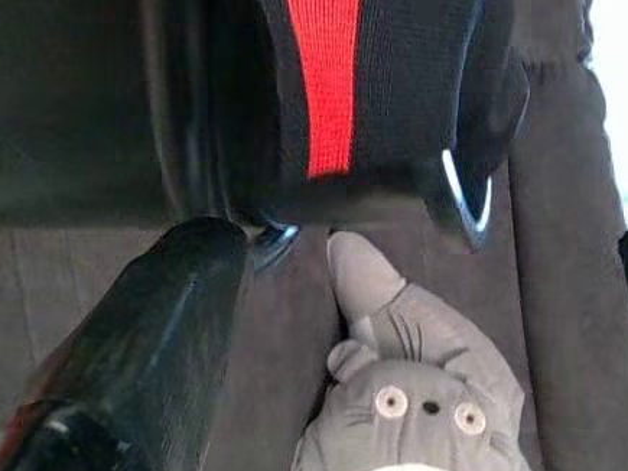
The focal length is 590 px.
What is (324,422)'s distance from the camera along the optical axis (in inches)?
27.02

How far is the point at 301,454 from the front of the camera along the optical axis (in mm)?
664

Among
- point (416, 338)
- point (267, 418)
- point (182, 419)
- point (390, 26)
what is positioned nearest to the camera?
point (182, 419)

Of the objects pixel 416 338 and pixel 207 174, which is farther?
pixel 416 338

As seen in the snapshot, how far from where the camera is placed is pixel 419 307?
0.815m

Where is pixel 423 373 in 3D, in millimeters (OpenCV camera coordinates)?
(142, 177, 739)

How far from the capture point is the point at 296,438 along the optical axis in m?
0.672

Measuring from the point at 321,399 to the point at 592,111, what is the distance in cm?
64.2

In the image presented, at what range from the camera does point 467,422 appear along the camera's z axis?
0.703 meters

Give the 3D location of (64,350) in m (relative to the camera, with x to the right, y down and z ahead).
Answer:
(-0.027, 0.013, 0.065)

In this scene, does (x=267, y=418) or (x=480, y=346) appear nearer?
(x=267, y=418)

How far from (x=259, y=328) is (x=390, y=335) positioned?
9.50 inches

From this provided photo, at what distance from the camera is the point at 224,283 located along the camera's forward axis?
8.8 cm

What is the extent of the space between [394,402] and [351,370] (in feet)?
0.240

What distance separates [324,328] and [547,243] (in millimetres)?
410

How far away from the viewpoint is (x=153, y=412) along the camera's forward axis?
0.209 feet

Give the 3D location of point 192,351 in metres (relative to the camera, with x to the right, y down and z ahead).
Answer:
(-0.015, 0.015, 0.074)

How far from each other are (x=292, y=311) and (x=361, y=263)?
182mm

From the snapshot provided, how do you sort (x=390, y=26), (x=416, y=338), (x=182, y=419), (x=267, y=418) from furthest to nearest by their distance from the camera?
(x=416, y=338), (x=267, y=418), (x=390, y=26), (x=182, y=419)

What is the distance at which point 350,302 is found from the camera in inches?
32.42

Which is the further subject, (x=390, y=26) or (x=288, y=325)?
(x=288, y=325)

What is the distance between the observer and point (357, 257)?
0.837m

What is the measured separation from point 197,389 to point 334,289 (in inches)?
29.97
